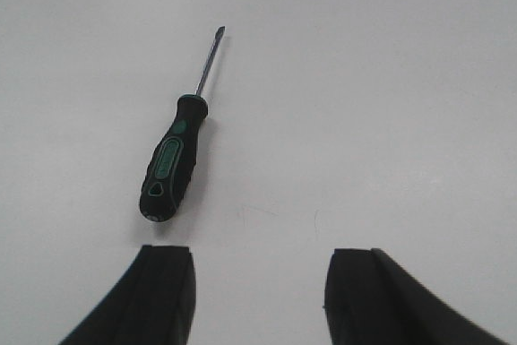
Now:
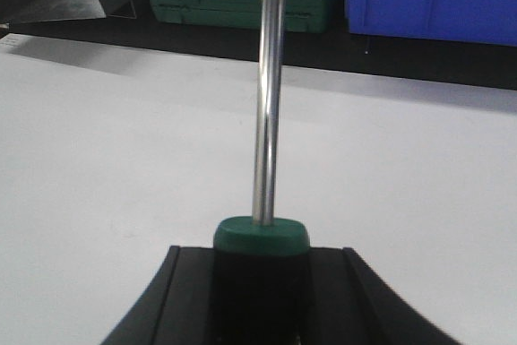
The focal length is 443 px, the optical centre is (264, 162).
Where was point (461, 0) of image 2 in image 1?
out of view
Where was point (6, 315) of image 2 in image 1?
out of view
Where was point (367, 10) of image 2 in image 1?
out of view
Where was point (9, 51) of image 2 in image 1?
out of view
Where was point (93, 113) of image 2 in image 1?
out of view
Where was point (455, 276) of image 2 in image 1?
[342, 118]
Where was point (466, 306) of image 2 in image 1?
[359, 150]
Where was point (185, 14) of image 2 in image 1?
out of view
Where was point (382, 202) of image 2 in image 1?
[242, 51]
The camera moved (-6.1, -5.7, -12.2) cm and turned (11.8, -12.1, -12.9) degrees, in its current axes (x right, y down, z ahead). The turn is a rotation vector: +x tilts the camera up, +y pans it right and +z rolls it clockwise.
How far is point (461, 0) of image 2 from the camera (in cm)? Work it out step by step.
In image 1: out of view, so can't triangulate
Estimated depth ≈ 66.3 cm
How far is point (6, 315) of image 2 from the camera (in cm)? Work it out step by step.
In image 1: out of view, so can't triangulate
Estimated depth ≈ 47.0 cm
